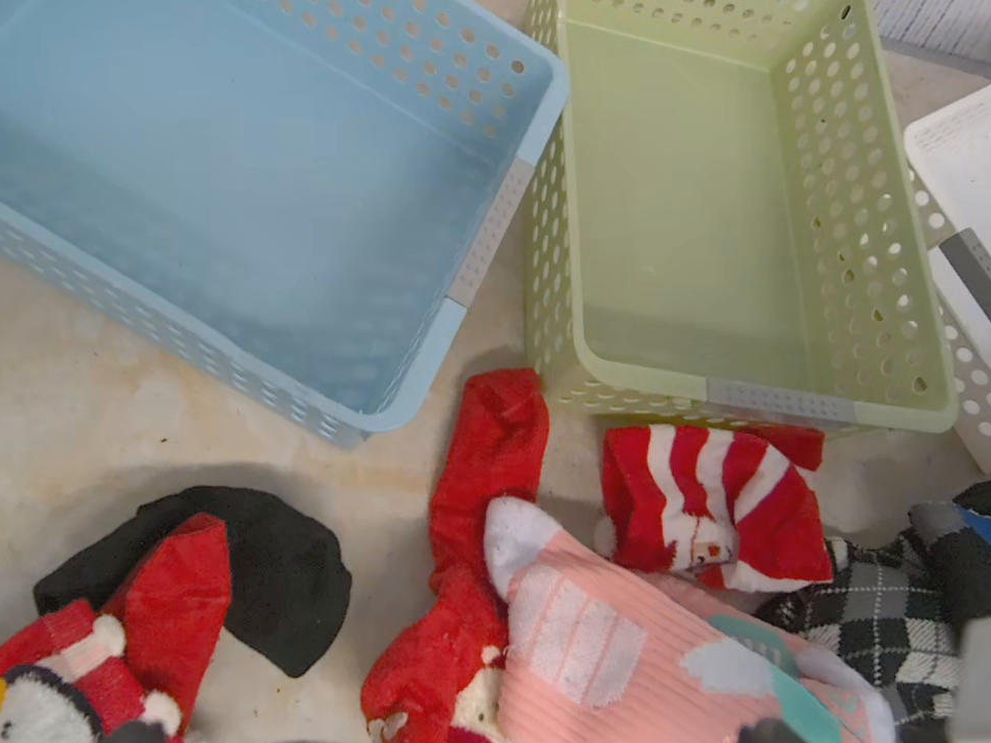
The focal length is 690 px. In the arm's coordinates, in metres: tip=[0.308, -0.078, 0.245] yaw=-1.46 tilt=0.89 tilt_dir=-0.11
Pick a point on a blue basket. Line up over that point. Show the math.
Blue basket: pixel (172, 87)
Where the gripper would land: (295, 683)
Gap right in the picture ≈ -0.086 m
Gap up in the picture ≈ 0.281 m
Picture right, in the arm's axes = (cos(yaw), sin(yaw)) = (cos(-1.46), sin(-1.46)) = (0.111, -0.994)
Picture up, in the arm's axes = (-sin(yaw), cos(yaw)) = (0.994, 0.111)
Move = gap right × picture right + gap up × picture up = -0.086 × (0.111, -0.994) + 0.281 × (0.994, 0.111) = (0.270, 0.117) m
Goal = tip + move = (0.308, -0.078) + (0.270, 0.117) = (0.578, 0.039) m
Length of the move = √(0.270² + 0.117²) = 0.294 m
Already lined up (within 0.02 m)? 0.294 ≥ 0.02, so no
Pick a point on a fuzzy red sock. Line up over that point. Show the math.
Fuzzy red sock: pixel (432, 679)
Where the gripper would land: (295, 683)
Gap right in the picture ≈ 0.051 m
Gap up in the picture ≈ 0.001 m
Picture right, in the arm's axes = (cos(yaw), sin(yaw)) = (cos(-1.46), sin(-1.46)) = (0.111, -0.994)
Picture up, in the arm's axes = (-sin(yaw), cos(yaw)) = (0.994, 0.111)
Move = gap right × picture right + gap up × picture up = 0.051 × (0.111, -0.994) + 0.001 × (0.994, 0.111) = (0.007, -0.051) m
Goal = tip + move = (0.308, -0.078) + (0.007, -0.051) = (0.315, -0.129) m
Length of the move = √(0.007² + (-0.051)²) = 0.051 m
Already lined up (within 0.02 m)? 0.051 ≥ 0.02, so no
